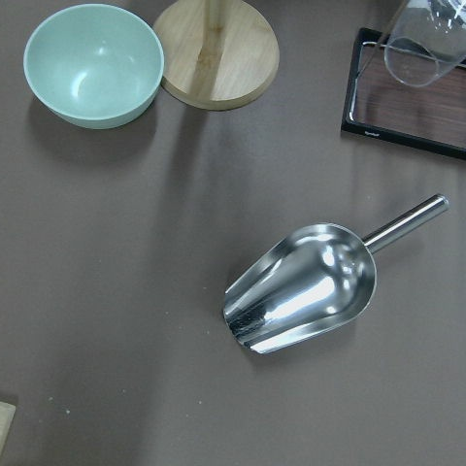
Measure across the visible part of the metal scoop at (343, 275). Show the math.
True size ~ 9.0 cm
Edges: (318, 225), (361, 311)
Size in the image = sqrt((361 - 318)**2 + (311 - 225)**2) = 96 px
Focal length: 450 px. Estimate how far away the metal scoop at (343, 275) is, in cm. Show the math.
Depth = focal length * true size / size in the image = 450 * 9.0 / 96 = 42.2 cm
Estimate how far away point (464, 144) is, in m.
0.508
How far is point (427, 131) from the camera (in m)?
0.509
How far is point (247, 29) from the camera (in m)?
0.521
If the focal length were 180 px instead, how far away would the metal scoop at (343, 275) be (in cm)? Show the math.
Depth = focal length * true size / size in the image = 180 * 9.0 / 96 = 16.9 cm
